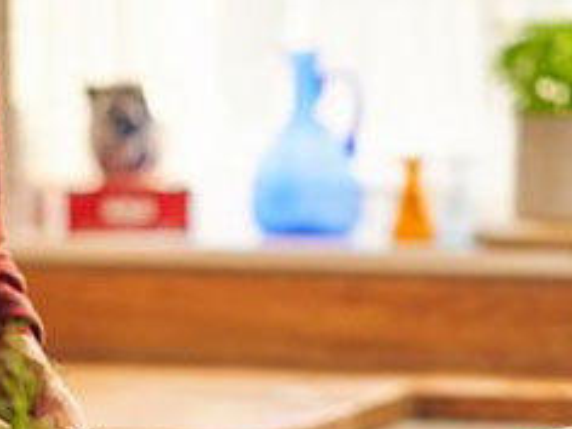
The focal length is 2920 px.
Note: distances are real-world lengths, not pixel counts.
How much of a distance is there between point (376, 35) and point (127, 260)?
1.71 ft

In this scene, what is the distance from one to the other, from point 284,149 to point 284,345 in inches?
11.9

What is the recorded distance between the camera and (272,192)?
4376mm

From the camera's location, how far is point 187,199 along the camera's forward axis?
4.45 metres

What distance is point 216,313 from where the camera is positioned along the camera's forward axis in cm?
431

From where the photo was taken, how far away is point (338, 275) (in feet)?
13.9

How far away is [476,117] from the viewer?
14.6 ft

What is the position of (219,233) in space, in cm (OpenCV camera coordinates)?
(-10, 3, 456)

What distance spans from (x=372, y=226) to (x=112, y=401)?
0.78m

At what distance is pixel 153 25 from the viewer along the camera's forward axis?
14.8 feet

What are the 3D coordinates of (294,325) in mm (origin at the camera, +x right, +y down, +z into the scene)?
(12, 163, 4265)

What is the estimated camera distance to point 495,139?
440cm

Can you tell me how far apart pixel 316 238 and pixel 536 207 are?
348 millimetres

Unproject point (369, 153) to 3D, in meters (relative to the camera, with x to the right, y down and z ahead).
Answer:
(0.13, -0.09, 4.51)

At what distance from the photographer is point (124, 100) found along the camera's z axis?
439 centimetres

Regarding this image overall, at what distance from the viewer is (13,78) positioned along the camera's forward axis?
14.8 feet

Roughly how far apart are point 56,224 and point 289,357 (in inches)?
21.7
